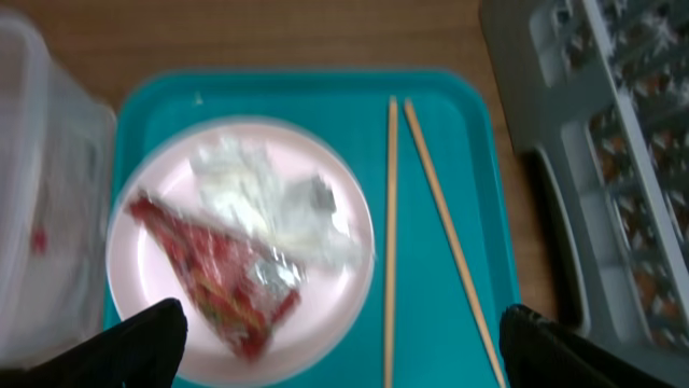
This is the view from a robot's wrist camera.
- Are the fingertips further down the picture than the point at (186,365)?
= no
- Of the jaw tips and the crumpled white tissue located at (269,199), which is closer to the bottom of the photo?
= the jaw tips
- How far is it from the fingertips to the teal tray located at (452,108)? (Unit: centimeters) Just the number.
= 26.6
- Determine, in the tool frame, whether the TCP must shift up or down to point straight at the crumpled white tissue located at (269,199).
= down
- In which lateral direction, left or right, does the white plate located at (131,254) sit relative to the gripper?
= left
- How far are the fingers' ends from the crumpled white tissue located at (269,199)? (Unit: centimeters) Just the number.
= 19.3
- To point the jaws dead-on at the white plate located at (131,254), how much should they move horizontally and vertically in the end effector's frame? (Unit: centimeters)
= left 15.3, then down 7.7
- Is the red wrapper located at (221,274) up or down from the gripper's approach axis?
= down
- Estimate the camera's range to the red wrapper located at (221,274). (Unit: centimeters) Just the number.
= 24.8
